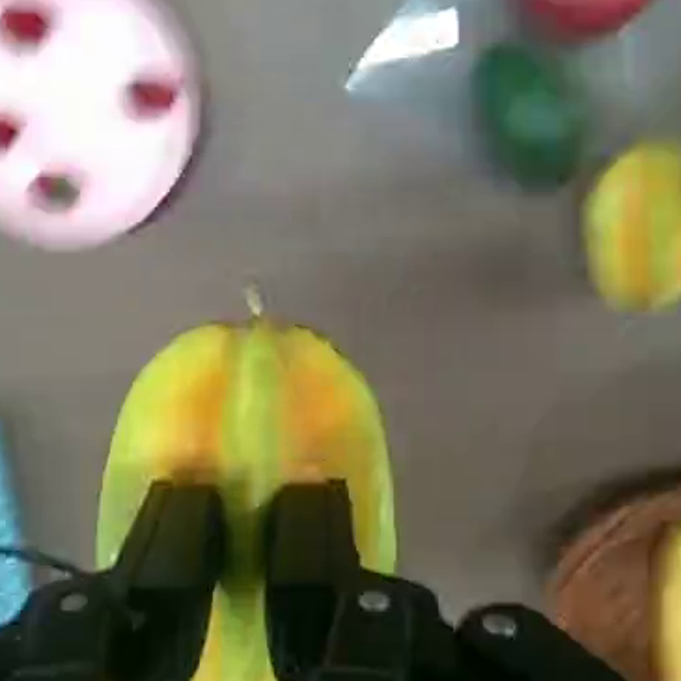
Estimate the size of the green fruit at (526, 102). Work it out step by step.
Actual size ≈ 9.3 cm
Edge pixels: (507, 43), (554, 185)
Size in the image = √((554 - 507)² + (185 - 43)²) = 150 px
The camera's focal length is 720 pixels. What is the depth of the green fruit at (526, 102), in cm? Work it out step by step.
Depth = focal length · actual size / size in the image = 720 · 9.3 / 150 = 44.6 cm
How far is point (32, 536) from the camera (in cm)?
65.5
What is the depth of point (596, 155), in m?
0.516
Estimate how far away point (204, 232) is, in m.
0.563
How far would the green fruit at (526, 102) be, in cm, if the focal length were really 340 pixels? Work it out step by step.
Depth = focal length · actual size / size in the image = 340 · 9.3 / 150 = 21.1 cm
